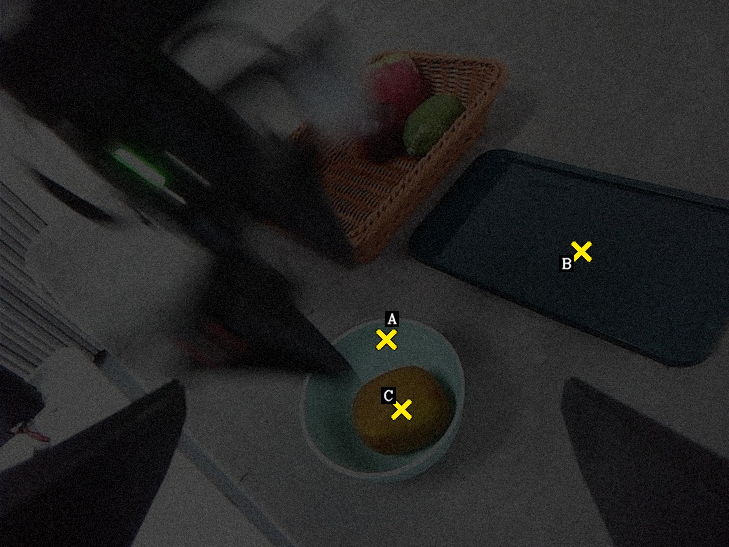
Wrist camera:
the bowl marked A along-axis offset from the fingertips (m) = 0.266
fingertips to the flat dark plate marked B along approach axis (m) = 0.316
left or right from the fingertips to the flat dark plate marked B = right
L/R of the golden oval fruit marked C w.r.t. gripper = right
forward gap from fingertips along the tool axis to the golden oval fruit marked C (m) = 0.195
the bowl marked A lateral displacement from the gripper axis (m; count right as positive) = 0.010
